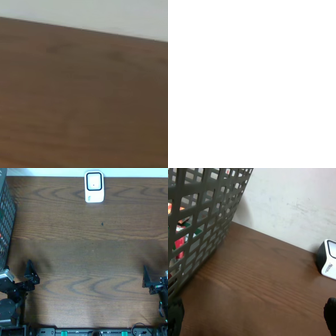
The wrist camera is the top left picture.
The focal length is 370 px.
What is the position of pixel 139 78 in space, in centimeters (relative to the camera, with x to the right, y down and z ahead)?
(7.0, -0.8, 51.2)

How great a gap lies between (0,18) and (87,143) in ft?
1.017

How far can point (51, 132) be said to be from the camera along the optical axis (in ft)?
1.241

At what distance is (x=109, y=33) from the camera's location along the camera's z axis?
0.625m

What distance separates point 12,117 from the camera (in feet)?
1.258

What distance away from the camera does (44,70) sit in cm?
47.9

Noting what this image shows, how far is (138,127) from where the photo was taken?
41.7cm

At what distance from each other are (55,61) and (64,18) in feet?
0.417

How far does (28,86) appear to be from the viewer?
44.0cm

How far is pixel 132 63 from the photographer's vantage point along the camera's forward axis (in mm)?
544

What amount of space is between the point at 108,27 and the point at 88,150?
0.978 ft

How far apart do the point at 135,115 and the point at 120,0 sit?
0.752 feet

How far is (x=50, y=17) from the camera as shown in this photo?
1.985 feet

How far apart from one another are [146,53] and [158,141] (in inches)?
8.11

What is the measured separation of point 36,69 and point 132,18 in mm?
210

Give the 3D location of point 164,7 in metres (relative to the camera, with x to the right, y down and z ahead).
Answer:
(0.121, -0.121, 0.604)

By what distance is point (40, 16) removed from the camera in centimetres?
60.4

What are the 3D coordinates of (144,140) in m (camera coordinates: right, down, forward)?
(0.060, 0.058, 0.402)
